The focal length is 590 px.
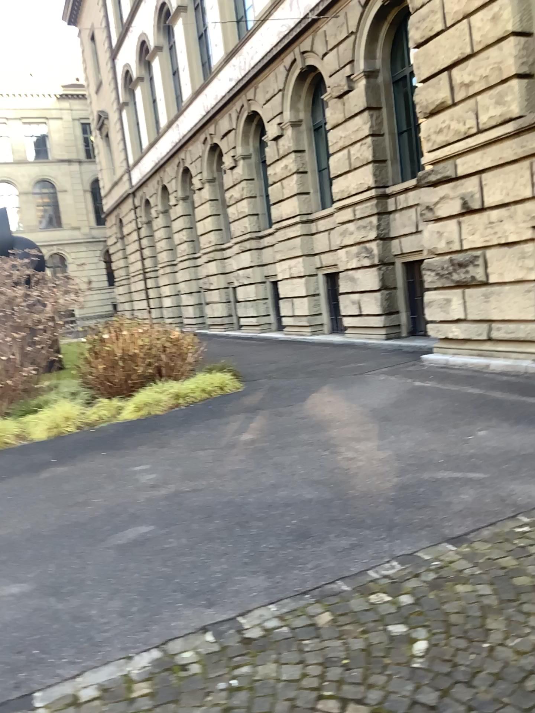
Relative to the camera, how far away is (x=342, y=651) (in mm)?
2494

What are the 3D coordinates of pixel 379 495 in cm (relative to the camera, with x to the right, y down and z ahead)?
(80, 105, 418)

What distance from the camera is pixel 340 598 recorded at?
2920mm

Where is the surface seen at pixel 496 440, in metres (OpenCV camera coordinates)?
(1.96, 0.78, 4.99)

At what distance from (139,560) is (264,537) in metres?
0.79

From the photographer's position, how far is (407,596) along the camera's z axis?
9.39ft

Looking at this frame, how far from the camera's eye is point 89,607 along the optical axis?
3.10 meters

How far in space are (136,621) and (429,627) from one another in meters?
1.41

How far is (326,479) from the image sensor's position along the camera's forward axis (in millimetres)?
4660

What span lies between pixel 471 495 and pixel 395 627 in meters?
1.58

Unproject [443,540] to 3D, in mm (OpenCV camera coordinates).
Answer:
(1022, 1108, 3389)

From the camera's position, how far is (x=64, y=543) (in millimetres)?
4090

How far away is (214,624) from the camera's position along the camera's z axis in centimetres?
282

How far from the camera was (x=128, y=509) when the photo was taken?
4590mm

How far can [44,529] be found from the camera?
4.43m
